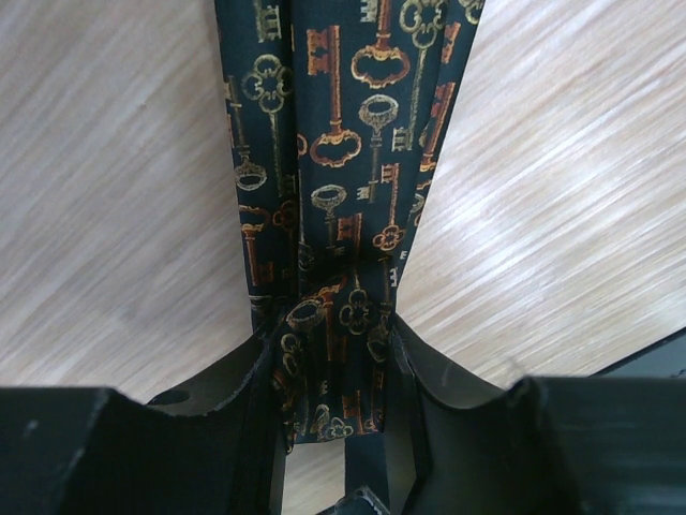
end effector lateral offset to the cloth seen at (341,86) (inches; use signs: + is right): +0.1
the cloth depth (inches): 3.5
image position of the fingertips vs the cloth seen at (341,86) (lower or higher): lower
